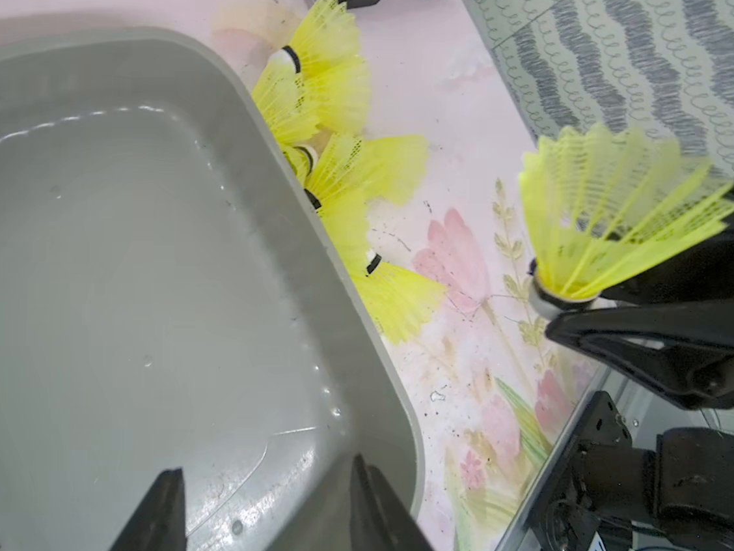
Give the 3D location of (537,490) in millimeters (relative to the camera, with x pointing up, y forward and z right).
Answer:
(-197, 495, 159)

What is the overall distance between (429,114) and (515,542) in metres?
0.406

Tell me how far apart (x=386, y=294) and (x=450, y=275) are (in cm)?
12.9

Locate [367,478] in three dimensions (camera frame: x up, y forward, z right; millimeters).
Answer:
(-39, 95, -1)

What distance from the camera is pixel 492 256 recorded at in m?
0.531

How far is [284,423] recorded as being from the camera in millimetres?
319

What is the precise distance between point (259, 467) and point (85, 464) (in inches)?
4.47

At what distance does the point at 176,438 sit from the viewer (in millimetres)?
267

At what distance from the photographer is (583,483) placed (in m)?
0.509

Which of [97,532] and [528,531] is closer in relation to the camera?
[97,532]

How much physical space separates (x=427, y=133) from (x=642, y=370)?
33.1 centimetres

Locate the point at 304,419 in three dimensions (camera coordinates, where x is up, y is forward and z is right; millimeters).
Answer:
(-100, 332, -49)

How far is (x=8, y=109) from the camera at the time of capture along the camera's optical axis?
0.211 metres

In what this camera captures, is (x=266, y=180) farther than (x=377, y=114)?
No

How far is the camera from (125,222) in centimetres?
26.4

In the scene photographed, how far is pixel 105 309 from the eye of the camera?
0.249 m

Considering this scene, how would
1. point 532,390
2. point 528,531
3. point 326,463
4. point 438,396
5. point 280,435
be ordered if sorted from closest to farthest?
1. point 280,435
2. point 326,463
3. point 438,396
4. point 528,531
5. point 532,390

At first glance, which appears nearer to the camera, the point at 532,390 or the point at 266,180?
the point at 266,180

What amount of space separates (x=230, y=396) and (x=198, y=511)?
0.224ft

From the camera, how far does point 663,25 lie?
22.80 inches

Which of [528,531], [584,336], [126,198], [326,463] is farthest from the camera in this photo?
[528,531]

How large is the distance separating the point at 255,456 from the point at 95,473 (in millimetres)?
104

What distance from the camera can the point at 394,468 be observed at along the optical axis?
32.7 cm
